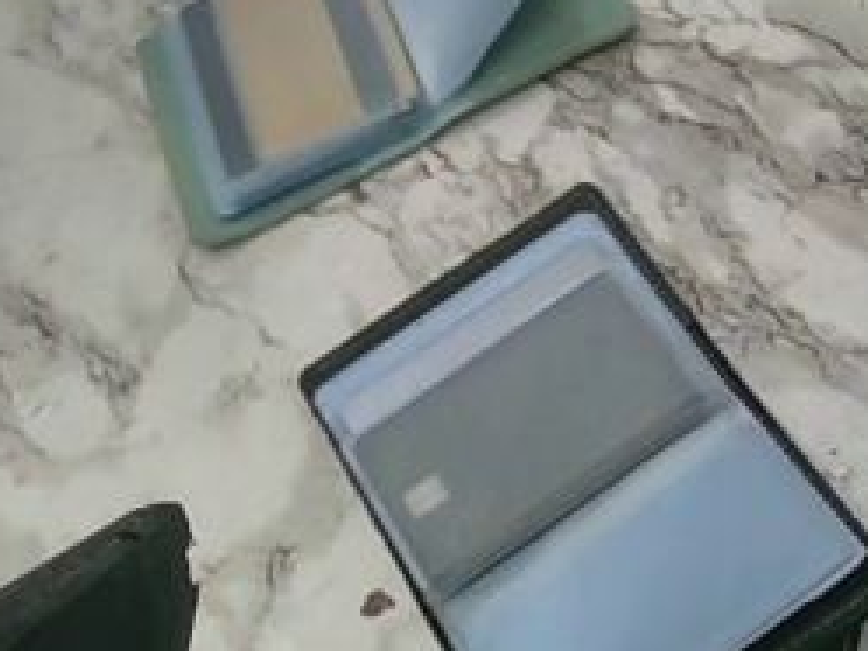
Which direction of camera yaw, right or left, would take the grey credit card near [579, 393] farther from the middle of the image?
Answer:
left
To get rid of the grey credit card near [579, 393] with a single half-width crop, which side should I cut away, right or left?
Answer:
right
